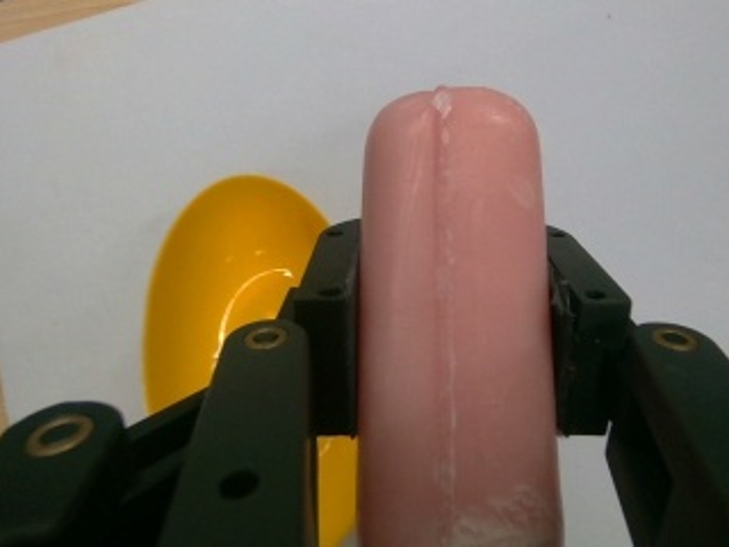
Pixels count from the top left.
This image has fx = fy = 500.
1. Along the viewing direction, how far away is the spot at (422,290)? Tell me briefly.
Roughly 0.079 m from the viewpoint.
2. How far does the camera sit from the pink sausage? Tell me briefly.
0.077 m, roughly.
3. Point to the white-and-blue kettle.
I don't see any white-and-blue kettle in this image.
